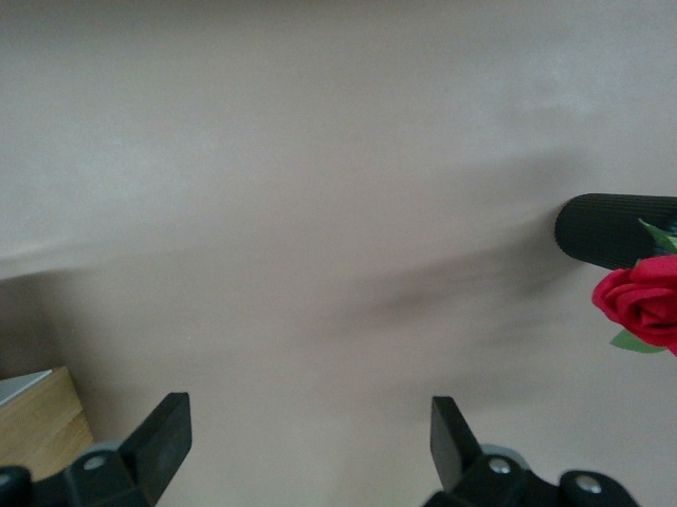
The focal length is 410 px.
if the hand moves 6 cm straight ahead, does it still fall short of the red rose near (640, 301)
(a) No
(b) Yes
(b) Yes
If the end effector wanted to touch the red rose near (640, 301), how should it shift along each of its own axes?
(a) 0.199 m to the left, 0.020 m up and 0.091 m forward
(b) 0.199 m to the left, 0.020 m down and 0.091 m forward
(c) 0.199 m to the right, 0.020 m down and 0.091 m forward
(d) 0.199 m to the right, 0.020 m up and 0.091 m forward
(d) 0.199 m to the right, 0.020 m up and 0.091 m forward
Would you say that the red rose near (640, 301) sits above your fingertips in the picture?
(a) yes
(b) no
(a) yes
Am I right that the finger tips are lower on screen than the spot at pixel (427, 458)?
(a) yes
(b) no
(b) no
